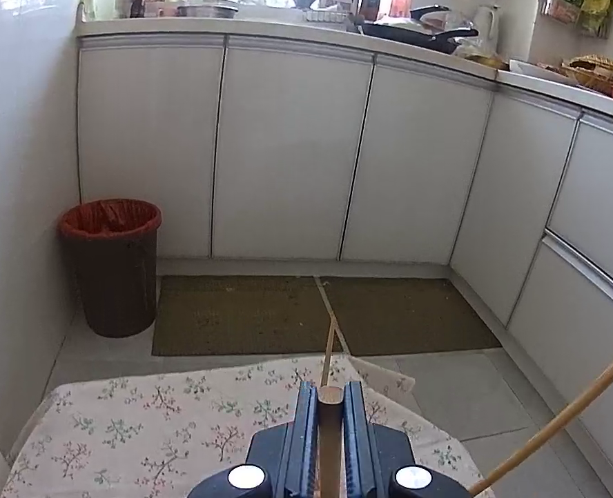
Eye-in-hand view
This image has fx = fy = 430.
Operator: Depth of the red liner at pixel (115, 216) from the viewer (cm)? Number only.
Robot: 106.8
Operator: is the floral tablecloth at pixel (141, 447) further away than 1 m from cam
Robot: No.
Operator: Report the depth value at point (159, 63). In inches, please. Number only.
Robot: 38.7
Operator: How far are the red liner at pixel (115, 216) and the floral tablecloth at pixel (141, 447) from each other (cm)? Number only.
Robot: 76.5
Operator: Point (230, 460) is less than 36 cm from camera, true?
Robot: No.
